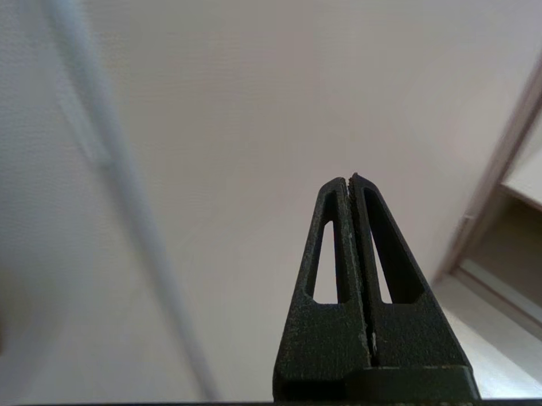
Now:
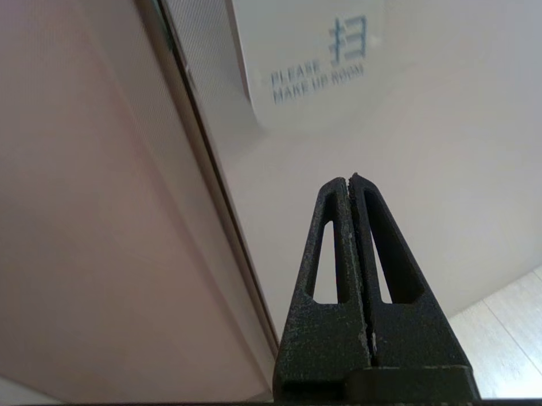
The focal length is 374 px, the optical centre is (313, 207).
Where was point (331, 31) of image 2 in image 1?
out of view
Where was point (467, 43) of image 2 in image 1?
[252, 187]
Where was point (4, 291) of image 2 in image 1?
out of view
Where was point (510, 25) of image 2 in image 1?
[303, 153]
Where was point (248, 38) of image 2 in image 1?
out of view
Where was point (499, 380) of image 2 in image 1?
out of view
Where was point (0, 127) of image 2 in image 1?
out of view
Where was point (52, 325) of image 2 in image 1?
out of view
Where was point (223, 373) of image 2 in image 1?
out of view
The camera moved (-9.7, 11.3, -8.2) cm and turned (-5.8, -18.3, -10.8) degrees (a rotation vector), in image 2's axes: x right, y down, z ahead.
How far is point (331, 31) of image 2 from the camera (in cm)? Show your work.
Same point in image 1: out of view, so can't triangulate
Depth ≈ 22.3 cm
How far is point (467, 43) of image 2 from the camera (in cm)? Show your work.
Same point in image 1: (252, 187)
Lens distortion: small
Without the rotation = (252, 187) rotated by (5.8, 18.3, 10.8) degrees = (380, 149)
Disparity in y = 149 - 43 = 106 px
Pixels from centre = 149 - 207 = -58 px
Depth = (focal length × move down - pixels from centre × move ahead) / disparity = (374 × 11.3 - (-58) × (-8.2)) / 106 = (4226.2 - 475.6) / 106 = 3750.6 / 106 = 35.4 cm
